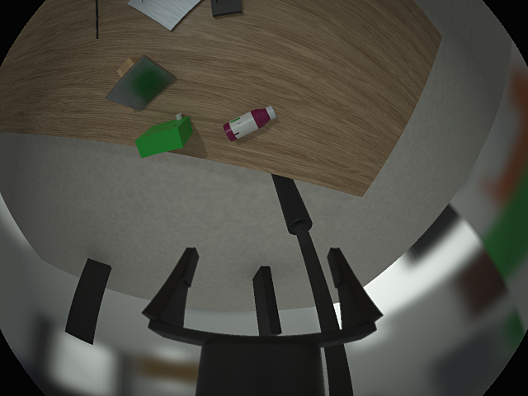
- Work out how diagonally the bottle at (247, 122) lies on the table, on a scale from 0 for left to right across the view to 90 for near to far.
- 24 deg.
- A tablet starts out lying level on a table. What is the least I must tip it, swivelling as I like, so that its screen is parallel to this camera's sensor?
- 40 deg.
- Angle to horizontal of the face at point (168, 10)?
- 0 deg.
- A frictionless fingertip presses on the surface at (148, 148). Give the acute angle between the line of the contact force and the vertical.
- 0 deg.
